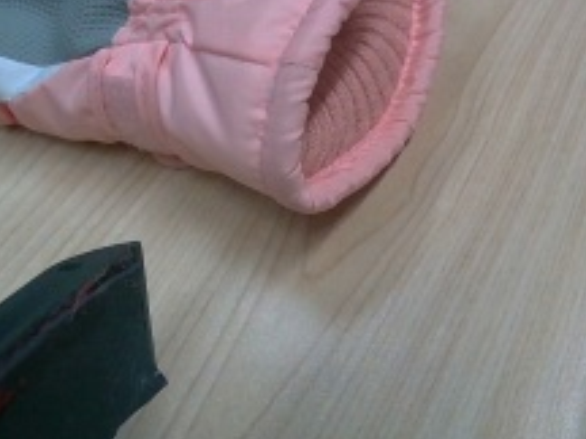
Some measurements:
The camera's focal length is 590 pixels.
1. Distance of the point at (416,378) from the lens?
It's roughly 11.6 cm from the lens.
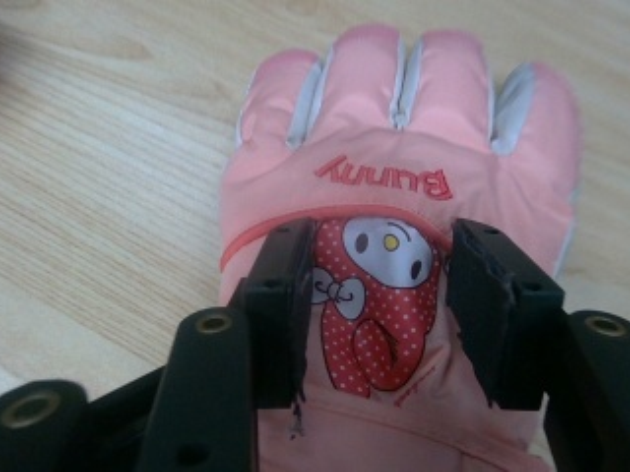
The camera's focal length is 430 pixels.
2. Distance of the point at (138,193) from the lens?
It's roughly 14.8 cm from the lens.
